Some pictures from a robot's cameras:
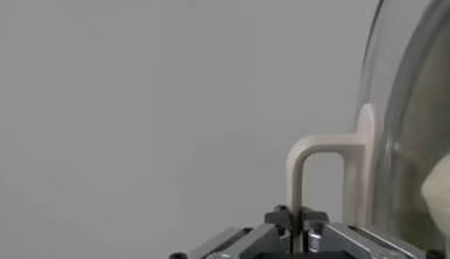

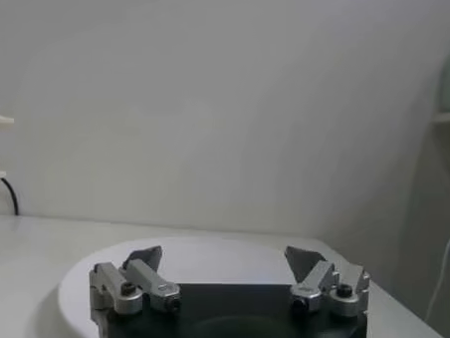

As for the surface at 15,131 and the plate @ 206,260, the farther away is the surface at 15,131.
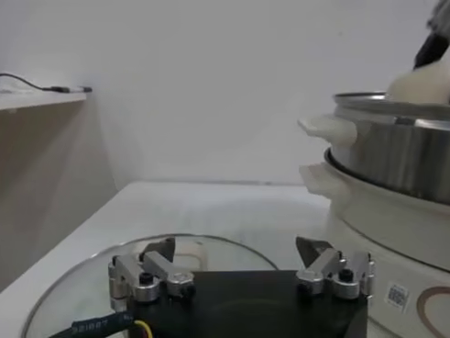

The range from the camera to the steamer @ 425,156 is 0.230 m.
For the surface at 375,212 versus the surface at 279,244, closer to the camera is the surface at 375,212.
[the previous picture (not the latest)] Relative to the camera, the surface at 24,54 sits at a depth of 0.629 m.
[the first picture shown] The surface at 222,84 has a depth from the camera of 0.563 m.
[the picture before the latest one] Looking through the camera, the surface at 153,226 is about 0.690 m away.
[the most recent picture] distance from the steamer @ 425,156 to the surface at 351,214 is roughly 0.099 m
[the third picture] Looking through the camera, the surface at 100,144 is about 0.712 m away.
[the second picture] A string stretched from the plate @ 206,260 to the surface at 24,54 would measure 0.539 m.
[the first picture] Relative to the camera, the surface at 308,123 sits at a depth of 0.554 m.
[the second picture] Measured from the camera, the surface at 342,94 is 0.724 m away.
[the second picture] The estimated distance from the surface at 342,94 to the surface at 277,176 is 0.226 m.
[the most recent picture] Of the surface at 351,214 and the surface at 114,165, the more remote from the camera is the surface at 114,165.
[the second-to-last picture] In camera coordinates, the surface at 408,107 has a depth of 0.752 m.
